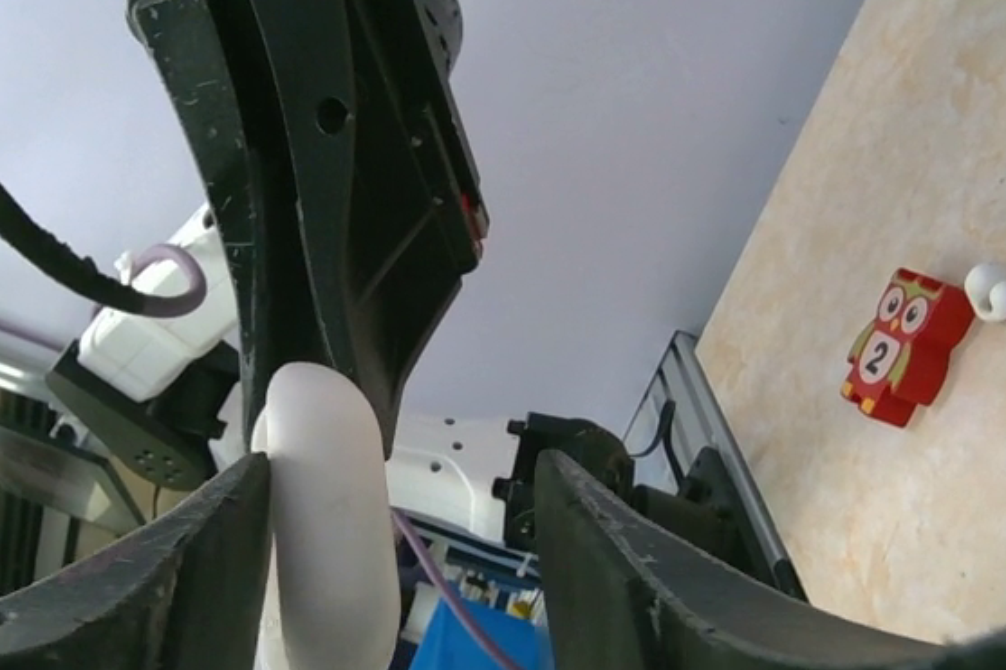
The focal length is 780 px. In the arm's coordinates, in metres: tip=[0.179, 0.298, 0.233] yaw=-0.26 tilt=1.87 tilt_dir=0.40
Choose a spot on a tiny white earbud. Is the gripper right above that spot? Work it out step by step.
Tiny white earbud: at (997, 297)
Going straight down, the gripper lands at: (405, 465)
Offset right in the picture: about 0.143 m
Offset up in the picture: about 0.165 m
Picture right, in the arm's axes = (cos(yaw), sin(yaw)) = (cos(-0.26), sin(-0.26)) = (0.966, -0.257)
Picture up, in the arm's axes = (-sin(yaw), cos(yaw)) = (0.257, 0.966)
Move = offset right * picture right + offset up * picture up = 0.143 * (0.966, -0.257) + 0.165 * (0.257, 0.966) = (0.181, 0.123) m
Goal = tip + move = (0.179, 0.298) + (0.181, 0.123) = (0.360, 0.421) m
Distance to move = sqrt(0.181^2 + 0.123^2) = 0.219 m
Lined up (within 0.02 m)? 0.219 >= 0.02, so no
